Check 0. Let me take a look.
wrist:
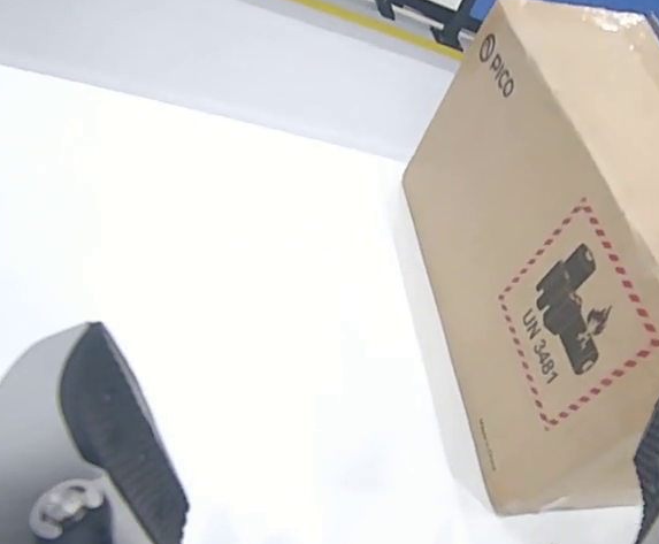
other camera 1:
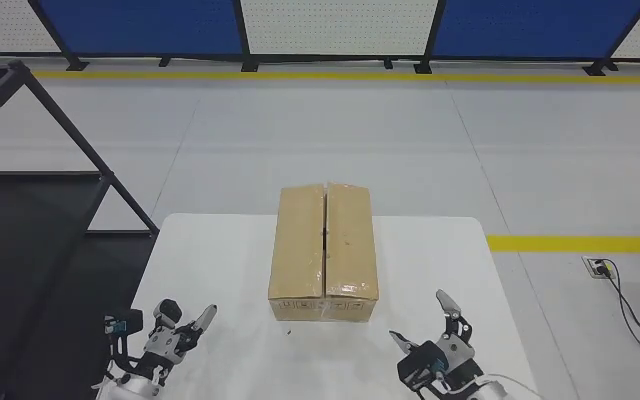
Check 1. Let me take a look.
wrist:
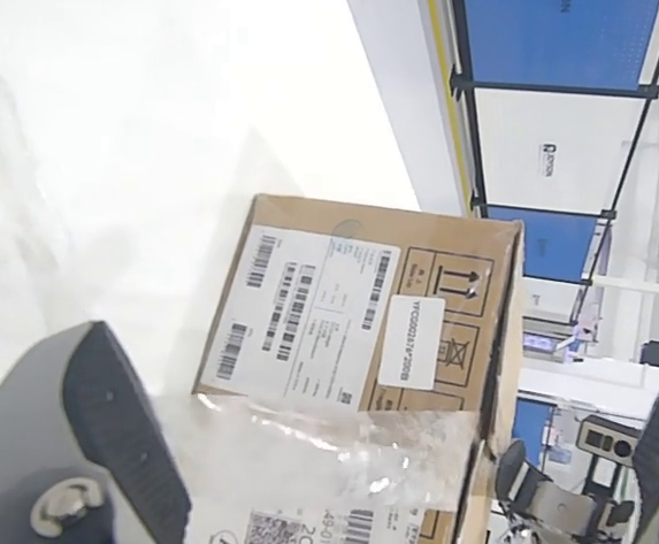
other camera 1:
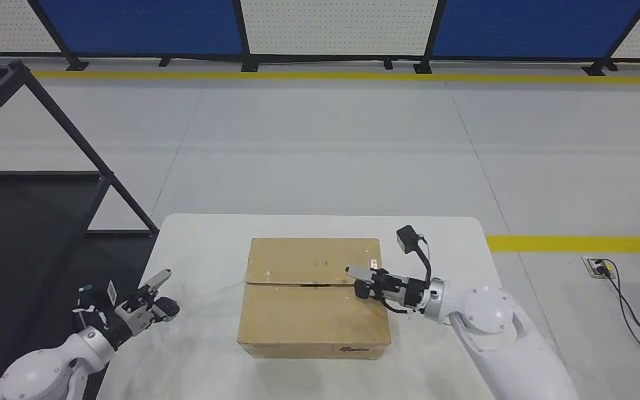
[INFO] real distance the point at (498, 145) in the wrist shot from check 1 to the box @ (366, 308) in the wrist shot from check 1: 369 cm
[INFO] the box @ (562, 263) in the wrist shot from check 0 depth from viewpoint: 28 cm
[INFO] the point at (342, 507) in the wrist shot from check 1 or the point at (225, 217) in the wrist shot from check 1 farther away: the point at (225, 217) in the wrist shot from check 1
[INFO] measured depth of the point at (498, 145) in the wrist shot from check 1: 371 cm
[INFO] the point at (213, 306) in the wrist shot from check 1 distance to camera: 33 cm
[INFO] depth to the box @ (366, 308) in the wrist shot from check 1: 30 cm
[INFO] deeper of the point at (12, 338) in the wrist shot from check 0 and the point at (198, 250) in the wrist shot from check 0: the point at (198, 250) in the wrist shot from check 0
